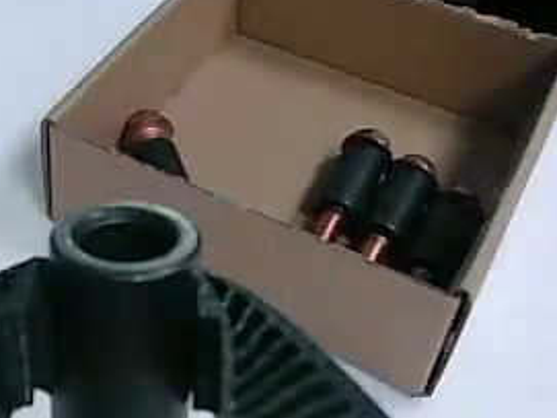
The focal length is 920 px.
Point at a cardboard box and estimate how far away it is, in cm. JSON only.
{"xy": [280, 52], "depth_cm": 43.6}
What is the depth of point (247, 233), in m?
0.303
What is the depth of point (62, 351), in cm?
12.6
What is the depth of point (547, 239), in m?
0.355
